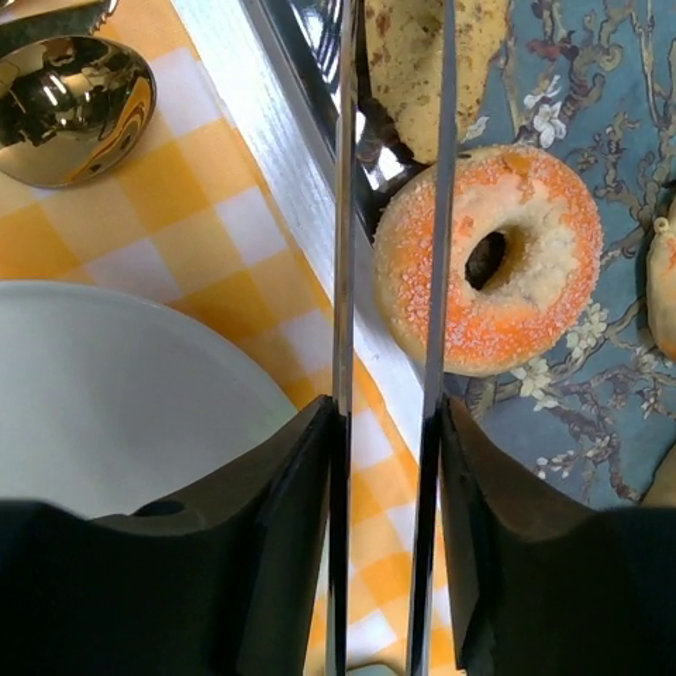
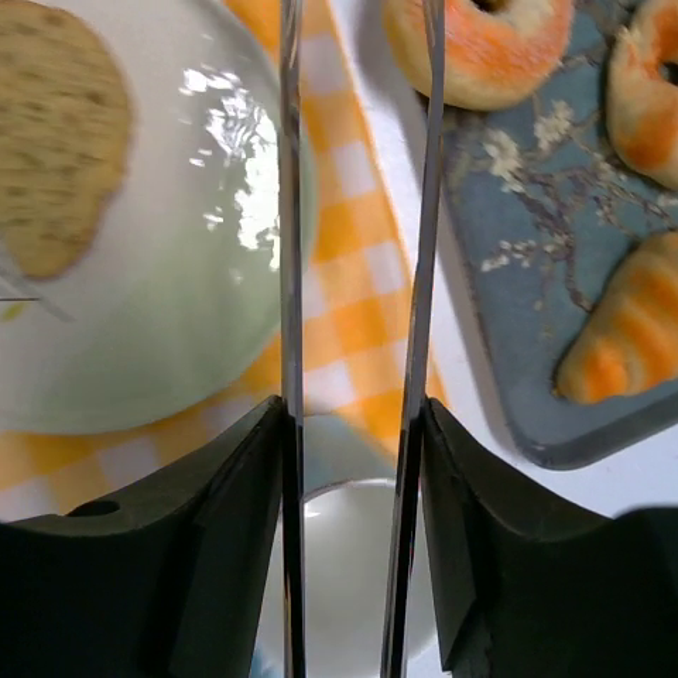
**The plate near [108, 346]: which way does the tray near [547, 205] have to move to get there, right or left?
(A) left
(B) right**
A

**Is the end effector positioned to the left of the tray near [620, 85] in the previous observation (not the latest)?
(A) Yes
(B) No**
A

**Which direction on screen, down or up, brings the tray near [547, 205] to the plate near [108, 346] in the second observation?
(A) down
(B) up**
A

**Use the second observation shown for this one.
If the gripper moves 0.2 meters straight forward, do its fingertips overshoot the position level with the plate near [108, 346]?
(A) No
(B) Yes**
B

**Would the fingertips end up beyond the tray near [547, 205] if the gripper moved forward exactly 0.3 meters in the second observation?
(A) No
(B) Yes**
B

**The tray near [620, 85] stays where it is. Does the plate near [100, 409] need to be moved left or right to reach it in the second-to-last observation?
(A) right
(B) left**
A

